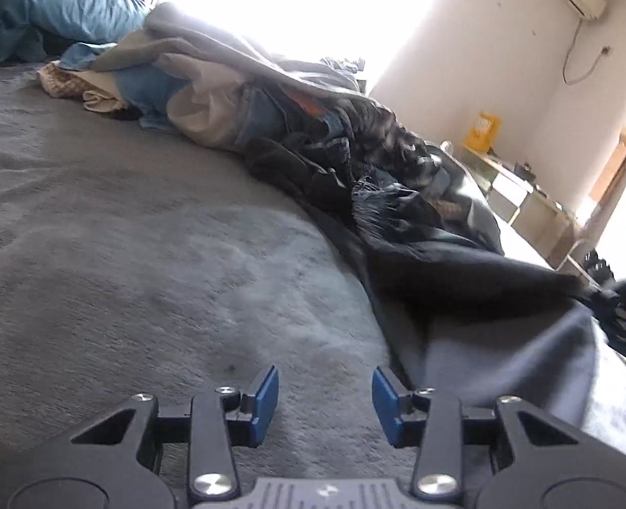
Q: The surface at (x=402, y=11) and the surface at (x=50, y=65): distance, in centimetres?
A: 231.2 centimetres
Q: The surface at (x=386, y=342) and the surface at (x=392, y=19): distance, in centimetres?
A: 264.1 centimetres
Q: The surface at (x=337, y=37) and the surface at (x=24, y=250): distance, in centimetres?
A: 282.1 centimetres
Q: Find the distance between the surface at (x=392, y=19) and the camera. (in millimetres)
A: 2221 millimetres
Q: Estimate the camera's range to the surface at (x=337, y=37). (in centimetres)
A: 247.8 centimetres
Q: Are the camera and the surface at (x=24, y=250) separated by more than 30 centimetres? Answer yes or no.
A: No
